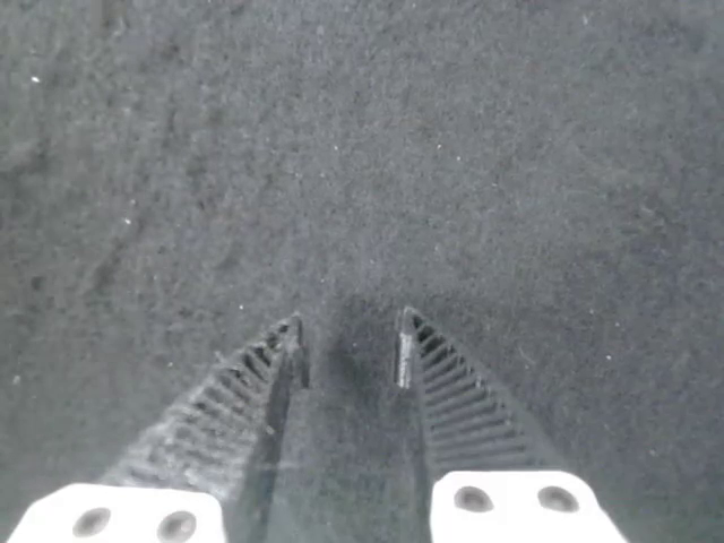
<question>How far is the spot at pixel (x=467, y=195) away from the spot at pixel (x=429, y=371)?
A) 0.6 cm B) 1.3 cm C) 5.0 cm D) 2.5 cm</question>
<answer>C)</answer>
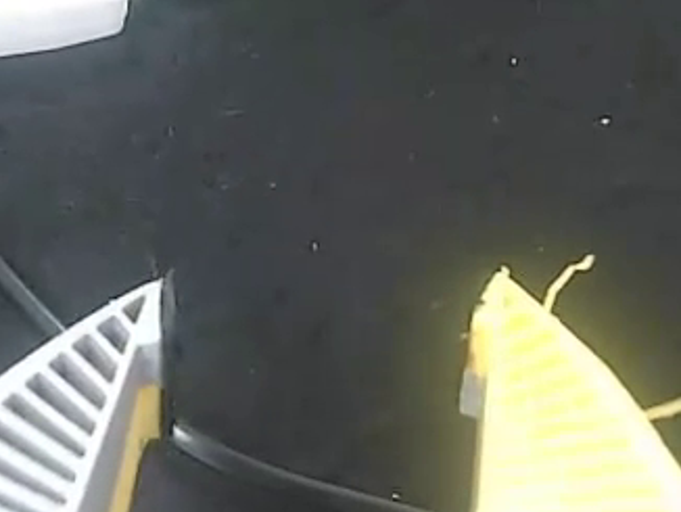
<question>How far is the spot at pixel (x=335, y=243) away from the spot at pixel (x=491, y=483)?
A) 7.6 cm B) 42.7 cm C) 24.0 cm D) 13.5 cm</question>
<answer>D)</answer>
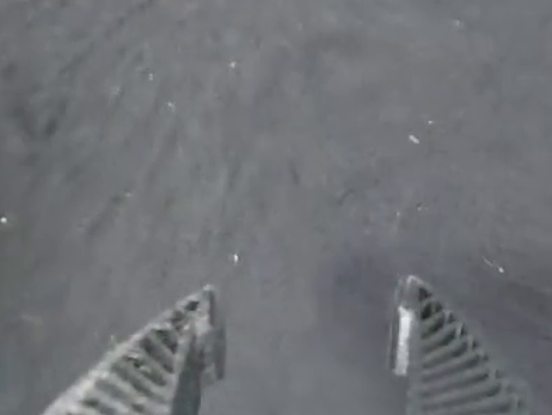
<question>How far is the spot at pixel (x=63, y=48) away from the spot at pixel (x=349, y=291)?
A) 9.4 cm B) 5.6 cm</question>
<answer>A)</answer>
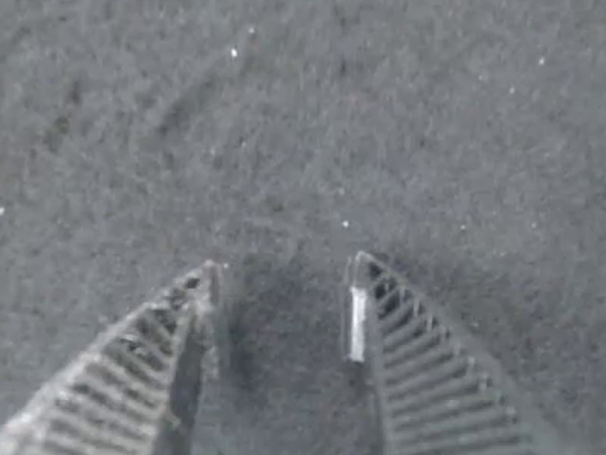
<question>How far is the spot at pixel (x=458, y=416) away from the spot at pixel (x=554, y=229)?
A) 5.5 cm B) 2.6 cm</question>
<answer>A)</answer>
